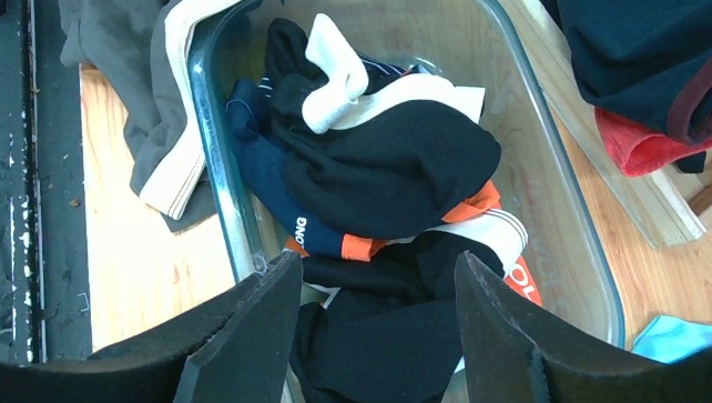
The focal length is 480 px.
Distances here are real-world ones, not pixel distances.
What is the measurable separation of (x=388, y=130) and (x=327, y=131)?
5.9 cm

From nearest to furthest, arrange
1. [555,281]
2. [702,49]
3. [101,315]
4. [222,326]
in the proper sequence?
[222,326] → [702,49] → [101,315] → [555,281]

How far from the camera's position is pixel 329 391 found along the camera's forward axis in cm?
29.8

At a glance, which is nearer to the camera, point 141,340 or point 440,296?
point 141,340

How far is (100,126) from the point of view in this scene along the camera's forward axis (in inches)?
15.36

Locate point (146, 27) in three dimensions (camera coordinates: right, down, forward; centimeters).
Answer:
(-16.0, -13.4, 38.2)

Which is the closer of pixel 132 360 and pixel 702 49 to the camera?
pixel 132 360

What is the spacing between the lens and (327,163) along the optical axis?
0.320 meters

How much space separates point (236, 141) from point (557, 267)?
0.890ft

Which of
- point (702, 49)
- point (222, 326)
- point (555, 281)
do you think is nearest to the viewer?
point (222, 326)

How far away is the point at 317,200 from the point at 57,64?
0.261 metres

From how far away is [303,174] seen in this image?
32.2cm

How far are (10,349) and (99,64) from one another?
208 mm

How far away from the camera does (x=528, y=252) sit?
0.410m

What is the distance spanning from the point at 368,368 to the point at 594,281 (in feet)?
0.591

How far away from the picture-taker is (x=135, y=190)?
37.4cm

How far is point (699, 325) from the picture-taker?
0.401 metres

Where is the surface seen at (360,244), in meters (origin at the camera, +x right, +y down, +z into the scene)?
(0.004, 0.028, 0.310)

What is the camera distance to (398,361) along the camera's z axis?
11.15 inches

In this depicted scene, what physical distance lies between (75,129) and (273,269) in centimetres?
34.2

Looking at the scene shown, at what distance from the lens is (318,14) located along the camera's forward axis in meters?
0.345

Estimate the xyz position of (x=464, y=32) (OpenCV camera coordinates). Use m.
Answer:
(0.093, -0.144, 0.400)

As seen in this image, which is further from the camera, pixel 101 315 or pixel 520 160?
pixel 520 160
